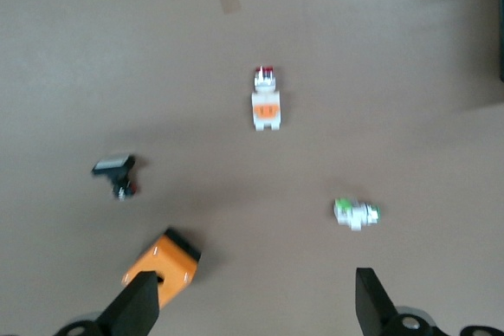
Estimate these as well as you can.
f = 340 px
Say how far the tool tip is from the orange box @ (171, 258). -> 35.8 cm, roughly.
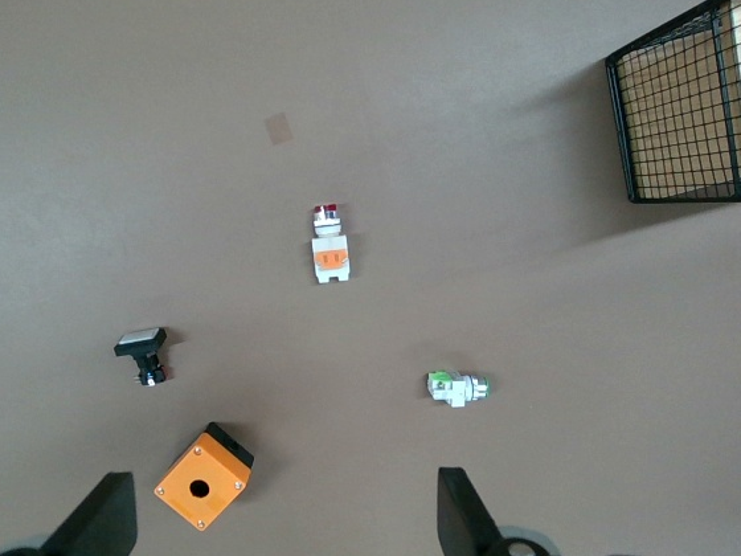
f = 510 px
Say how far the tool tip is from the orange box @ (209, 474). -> 42.9 cm, roughly.
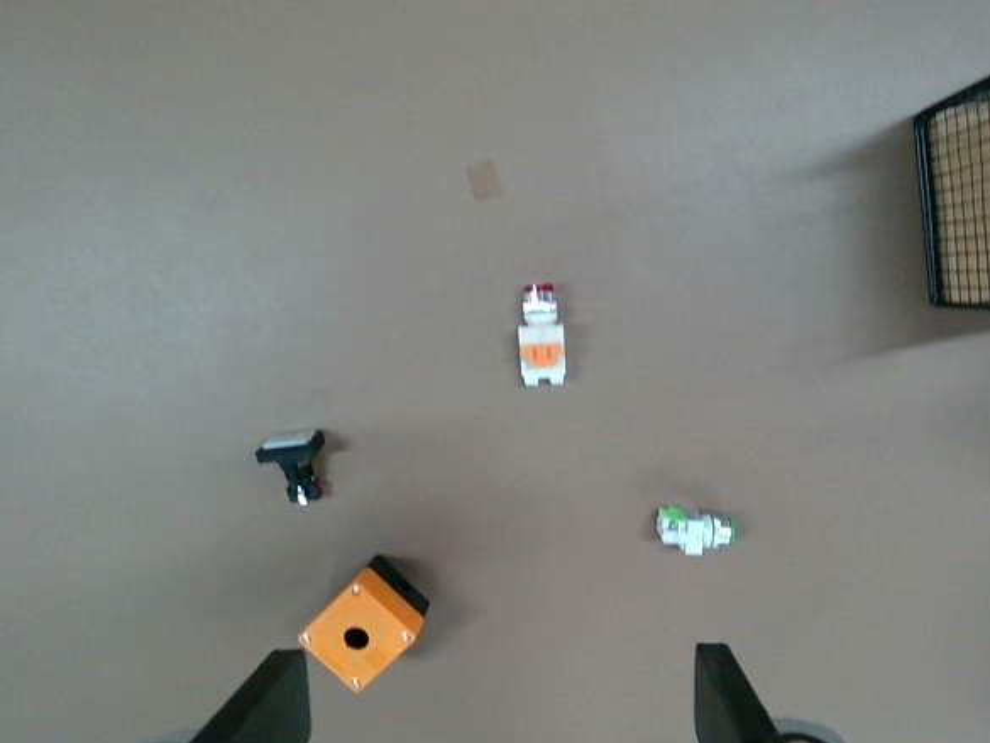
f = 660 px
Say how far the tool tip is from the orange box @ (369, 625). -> 43.1 cm, roughly.
